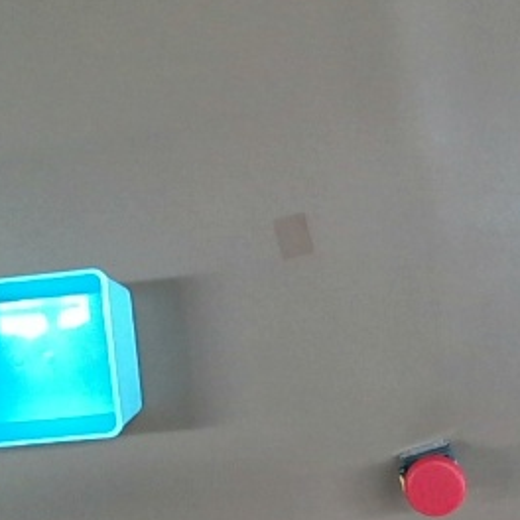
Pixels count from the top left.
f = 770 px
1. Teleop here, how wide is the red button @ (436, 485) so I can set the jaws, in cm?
roughly 4.0cm
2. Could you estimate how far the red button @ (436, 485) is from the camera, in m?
roughly 0.480m
